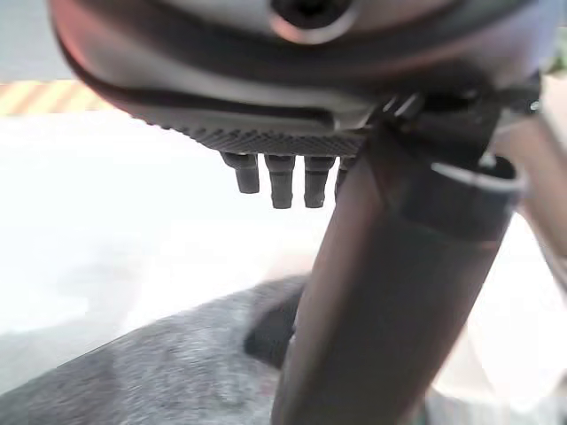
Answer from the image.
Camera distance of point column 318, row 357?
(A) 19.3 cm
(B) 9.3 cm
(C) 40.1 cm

(B) 9.3 cm

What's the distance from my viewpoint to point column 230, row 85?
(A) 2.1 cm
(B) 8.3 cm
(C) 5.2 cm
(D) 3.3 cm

(C) 5.2 cm

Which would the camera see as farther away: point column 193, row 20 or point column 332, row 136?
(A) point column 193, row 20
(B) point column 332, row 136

(B) point column 332, row 136

